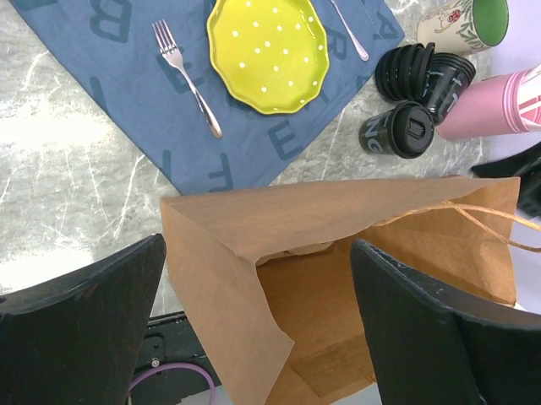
depth check: the spot at x=483, y=133 vs the spot at x=533, y=203, which is farther spot at x=483, y=133
is the spot at x=54, y=170 more distant from the lens than the spot at x=346, y=380
Answer yes or no. Yes.
For the spot at x=466, y=72 and the spot at x=50, y=60, which is farther from the camera? spot at x=466, y=72
If I drew a straight line from the spot at x=533, y=203 to the spot at x=54, y=170, how long would it be (mm)? Roughly is fine. Number only. 601
how far away is the spot at x=50, y=60 from the spot at x=466, y=72
In mm, please. Roughly is fine. Number only. 638
What is the Euclidean distance between the spot at x=65, y=68 and the spot at x=483, y=133 (mm)? Roughly is fine. Number only. 691
Compute the depth of the spot at x=65, y=68 in camera coordinates. In mm, please. Roughly is fine. Number only. 391
